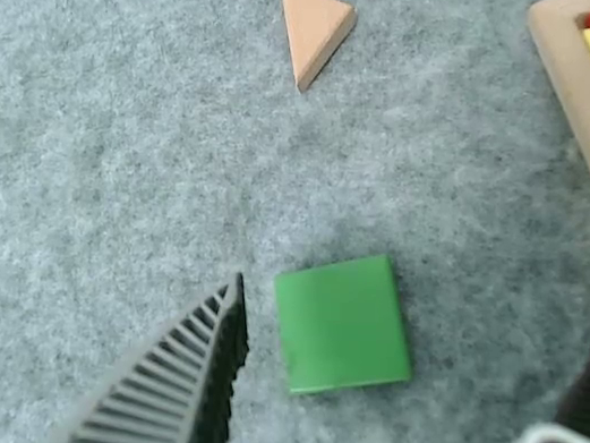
The camera is separated from the small tan triangle at 314,22 by 7.0 inches.
The z-distance from the camera to the surface at 84,377 is 6.9 inches.
The nearer to the camera, of the surface at 216,252 and the surface at 556,24, is the surface at 556,24.
